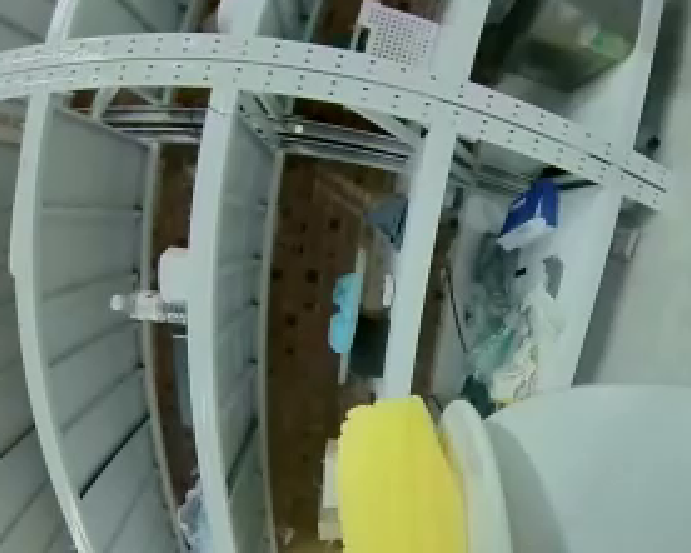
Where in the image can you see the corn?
(401, 496)

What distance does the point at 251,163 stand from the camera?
1.055 metres

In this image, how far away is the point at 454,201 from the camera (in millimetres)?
1337

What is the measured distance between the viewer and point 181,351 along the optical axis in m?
0.828

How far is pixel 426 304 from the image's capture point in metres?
1.367

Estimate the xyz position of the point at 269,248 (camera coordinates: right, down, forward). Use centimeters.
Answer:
(-24.7, -9.1, 135.2)

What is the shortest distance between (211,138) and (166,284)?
0.914 ft

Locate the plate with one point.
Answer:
[501,549]

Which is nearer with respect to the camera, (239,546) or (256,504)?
(239,546)

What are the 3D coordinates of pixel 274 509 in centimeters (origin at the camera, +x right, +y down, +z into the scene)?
(-37.2, 94.3, 149.5)

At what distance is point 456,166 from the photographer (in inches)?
48.79

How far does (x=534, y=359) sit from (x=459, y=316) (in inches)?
15.61

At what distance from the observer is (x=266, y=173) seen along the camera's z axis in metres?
1.255

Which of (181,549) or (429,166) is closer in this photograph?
(429,166)

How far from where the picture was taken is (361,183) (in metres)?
1.380

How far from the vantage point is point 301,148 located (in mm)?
1300

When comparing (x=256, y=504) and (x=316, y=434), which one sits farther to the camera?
(x=316, y=434)

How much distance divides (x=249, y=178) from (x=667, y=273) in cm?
103.5

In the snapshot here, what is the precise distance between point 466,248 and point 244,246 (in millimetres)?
704
